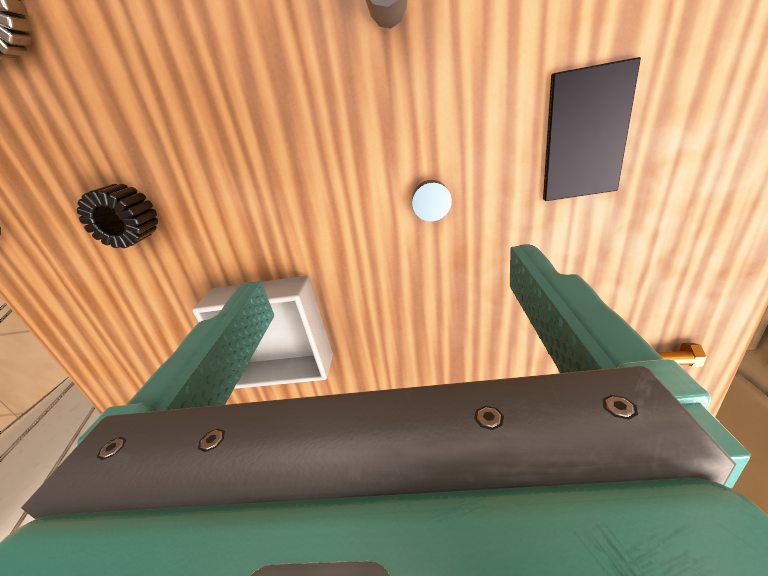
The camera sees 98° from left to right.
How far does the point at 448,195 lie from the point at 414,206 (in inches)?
0.99

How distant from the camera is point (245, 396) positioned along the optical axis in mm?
365

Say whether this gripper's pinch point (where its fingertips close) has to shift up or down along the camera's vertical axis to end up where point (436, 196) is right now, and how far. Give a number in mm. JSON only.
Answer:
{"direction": "up", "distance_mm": 63}

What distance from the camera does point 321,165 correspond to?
0.795 feet

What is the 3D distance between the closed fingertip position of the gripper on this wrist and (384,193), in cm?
11.9

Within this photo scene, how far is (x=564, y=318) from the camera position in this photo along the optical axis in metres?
0.10

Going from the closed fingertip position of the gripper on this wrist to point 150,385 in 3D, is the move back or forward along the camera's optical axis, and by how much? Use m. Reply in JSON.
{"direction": "back", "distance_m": 0.053}

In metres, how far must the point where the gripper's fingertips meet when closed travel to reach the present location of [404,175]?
0.12

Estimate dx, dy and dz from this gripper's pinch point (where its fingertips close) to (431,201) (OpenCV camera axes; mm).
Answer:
(34, -60, 90)

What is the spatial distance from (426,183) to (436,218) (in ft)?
0.09

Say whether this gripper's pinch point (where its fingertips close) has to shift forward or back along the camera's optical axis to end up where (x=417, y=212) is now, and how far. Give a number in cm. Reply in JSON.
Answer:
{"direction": "forward", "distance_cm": 9.4}

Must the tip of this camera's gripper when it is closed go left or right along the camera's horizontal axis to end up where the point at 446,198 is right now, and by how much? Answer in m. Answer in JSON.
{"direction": "right", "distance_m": 0.045}

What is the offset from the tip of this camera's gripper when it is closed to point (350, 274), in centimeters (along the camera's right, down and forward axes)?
(-2.9, -0.9, 13.3)

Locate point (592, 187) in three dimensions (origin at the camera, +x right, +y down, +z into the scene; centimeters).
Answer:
(14.8, -7.1, 23.8)

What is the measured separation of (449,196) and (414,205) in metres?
0.03

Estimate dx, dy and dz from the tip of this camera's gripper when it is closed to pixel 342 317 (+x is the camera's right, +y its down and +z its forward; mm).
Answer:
(-38, 29, 156)

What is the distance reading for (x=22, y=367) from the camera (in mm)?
1483

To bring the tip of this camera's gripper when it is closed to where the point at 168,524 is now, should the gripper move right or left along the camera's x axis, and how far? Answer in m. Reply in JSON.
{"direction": "left", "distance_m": 0.032}

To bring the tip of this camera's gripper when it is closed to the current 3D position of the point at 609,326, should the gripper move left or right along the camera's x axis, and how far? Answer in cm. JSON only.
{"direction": "right", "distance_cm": 5.9}

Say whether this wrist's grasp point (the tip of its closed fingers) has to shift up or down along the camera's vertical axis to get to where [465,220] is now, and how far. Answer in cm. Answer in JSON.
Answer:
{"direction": "up", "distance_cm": 5.0}
